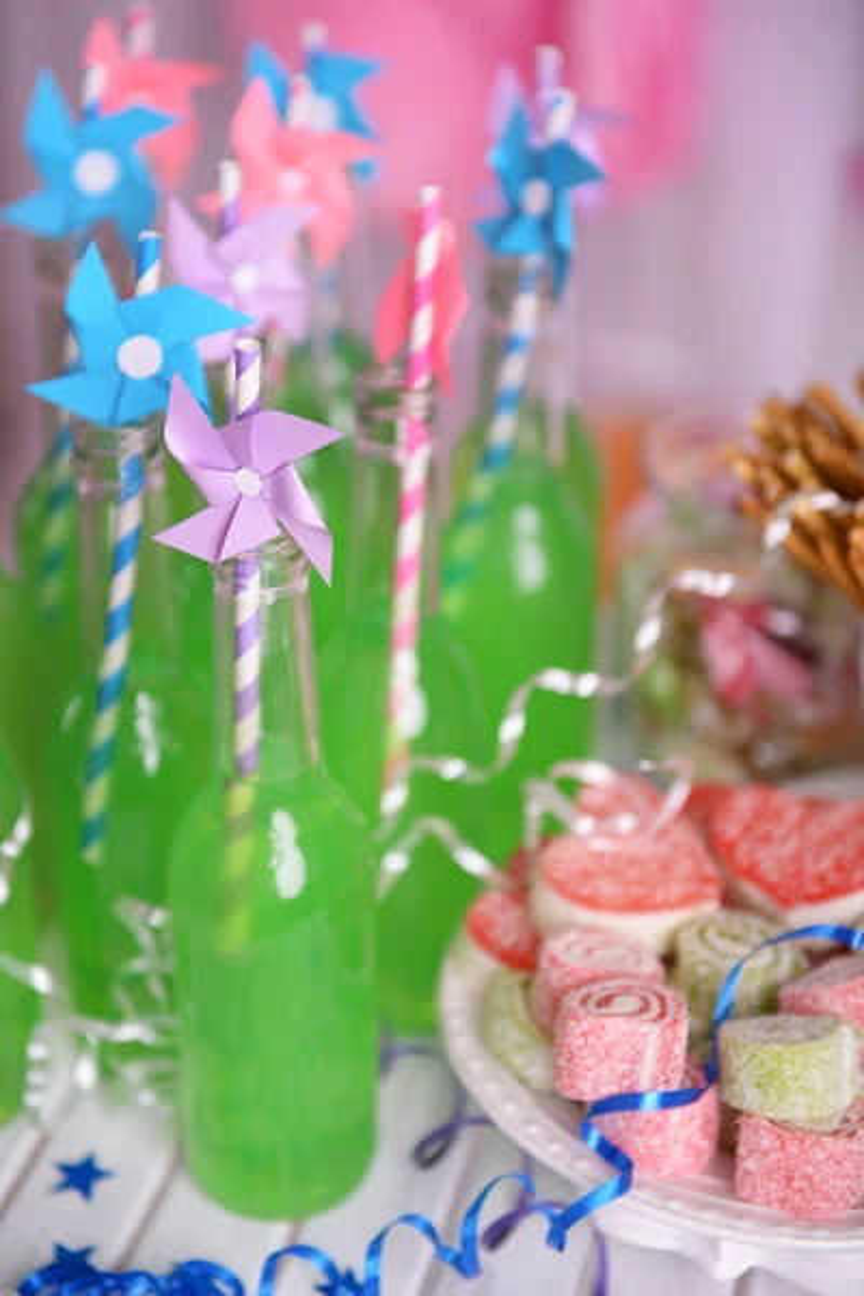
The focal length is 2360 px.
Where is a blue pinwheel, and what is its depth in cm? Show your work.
Position in the image: (132, 346)
Edges: (35, 394), (221, 303)
Apparent size = √((221 - 35)² + (394 - 303)²) = 207 px
Physical size ≈ 6.0 cm
Depth = focal length · physical size / apparent size = 2360 · 6.0 / 207 = 68.4 cm
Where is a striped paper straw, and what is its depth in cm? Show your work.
Position in the image: (117, 612)
Edges: (91, 862), (152, 232)
Apparent size = √((152 - 91)² + (862 - 232)²) = 633 px
Physical size ≈ 19.2 cm
Depth = focal length · physical size / apparent size = 2360 · 19.2 / 633 = 71.6 cm
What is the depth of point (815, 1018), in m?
0.68
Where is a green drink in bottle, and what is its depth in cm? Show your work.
Position in the image: (275, 899)
Edges: (243, 348), (281, 1217)
Apparent size = √((281 - 243)² + (1217 - 348)²) = 870 px
Physical size ≈ 25.6 cm
Depth = focal length · physical size / apparent size = 2360 · 25.6 / 870 = 69.4 cm
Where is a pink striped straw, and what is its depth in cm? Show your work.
Position in the image: (411, 506)
Edges: (394, 813), (428, 186)
Apparent size = √((428 - 394)² + (813 - 186)²) = 628 px
Physical size ≈ 19.9 cm
Depth = focal length · physical size / apparent size = 2360 · 19.9 / 628 = 74.8 cm
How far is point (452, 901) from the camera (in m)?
0.81
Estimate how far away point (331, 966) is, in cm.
70.0
